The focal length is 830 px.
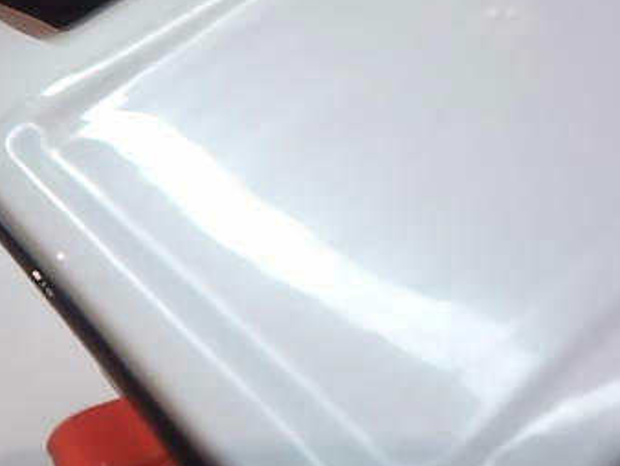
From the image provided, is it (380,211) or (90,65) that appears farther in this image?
(90,65)

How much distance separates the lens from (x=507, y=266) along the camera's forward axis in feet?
0.329

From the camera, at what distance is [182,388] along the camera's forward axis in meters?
0.100

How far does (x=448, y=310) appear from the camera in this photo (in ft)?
0.319

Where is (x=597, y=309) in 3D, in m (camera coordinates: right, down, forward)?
(0.030, 0.008, 0.092)

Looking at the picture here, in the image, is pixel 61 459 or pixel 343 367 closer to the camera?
pixel 343 367

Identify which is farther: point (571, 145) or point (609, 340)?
point (571, 145)

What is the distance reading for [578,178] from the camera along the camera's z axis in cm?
10.8

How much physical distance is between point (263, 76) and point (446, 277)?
0.063 m

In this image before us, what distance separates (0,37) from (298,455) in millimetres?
601

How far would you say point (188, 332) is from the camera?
0.350 ft

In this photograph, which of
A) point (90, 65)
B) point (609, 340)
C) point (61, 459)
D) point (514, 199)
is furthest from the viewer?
point (90, 65)

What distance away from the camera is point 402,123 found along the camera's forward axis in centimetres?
12.7

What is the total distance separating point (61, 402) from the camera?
32.4cm

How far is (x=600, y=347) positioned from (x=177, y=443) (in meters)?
0.050

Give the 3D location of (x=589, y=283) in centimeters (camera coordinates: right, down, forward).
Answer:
(3.1, 0.5, 9.5)

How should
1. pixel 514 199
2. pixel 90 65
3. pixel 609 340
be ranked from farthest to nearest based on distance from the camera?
pixel 90 65, pixel 514 199, pixel 609 340

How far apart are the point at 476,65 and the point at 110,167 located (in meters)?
0.062

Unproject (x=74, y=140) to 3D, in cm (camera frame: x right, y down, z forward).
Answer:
(-4.3, -1.7, 14.8)

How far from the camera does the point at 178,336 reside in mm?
107

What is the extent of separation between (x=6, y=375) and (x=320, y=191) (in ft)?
0.869

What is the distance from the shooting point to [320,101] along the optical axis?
0.138m
